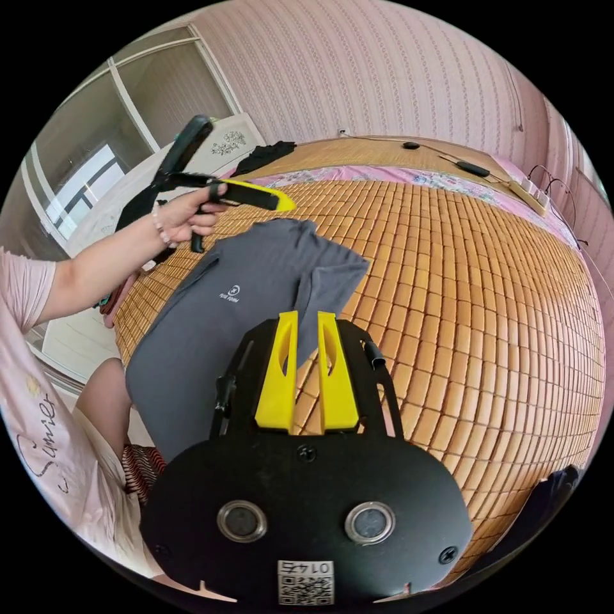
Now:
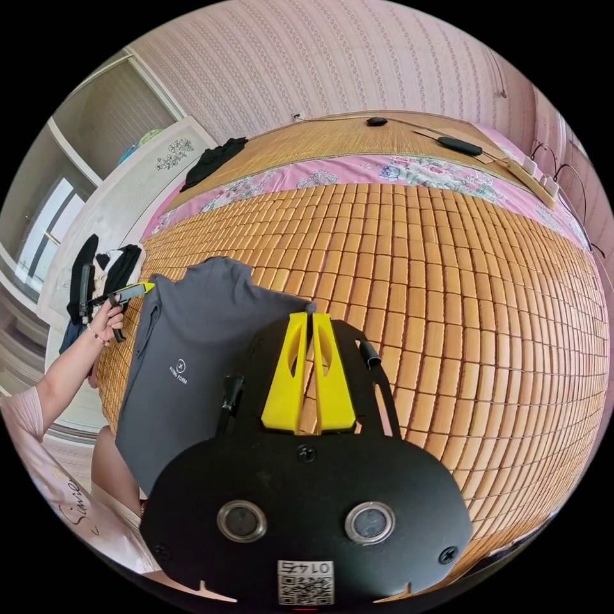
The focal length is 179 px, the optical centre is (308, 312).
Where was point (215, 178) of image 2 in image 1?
[270, 169]
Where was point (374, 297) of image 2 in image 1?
[410, 233]
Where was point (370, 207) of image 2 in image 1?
[405, 195]
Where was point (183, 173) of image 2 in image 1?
[234, 162]
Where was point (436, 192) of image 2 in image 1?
[449, 193]
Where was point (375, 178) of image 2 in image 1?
[409, 181]
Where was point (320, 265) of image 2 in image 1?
[374, 217]
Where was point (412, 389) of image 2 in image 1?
[439, 276]
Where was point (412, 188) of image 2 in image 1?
[434, 189]
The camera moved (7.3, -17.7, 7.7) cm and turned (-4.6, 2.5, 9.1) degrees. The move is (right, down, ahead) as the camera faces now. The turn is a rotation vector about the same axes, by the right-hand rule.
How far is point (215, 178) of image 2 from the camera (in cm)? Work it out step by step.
In image 1: (270, 169)
Lens distortion: too large to triangulate
Depth by eye ≈ 66.6 cm
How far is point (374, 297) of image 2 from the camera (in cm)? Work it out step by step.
In image 1: (410, 233)
Lens distortion: too large to triangulate
Depth by eye ≈ 19.7 cm
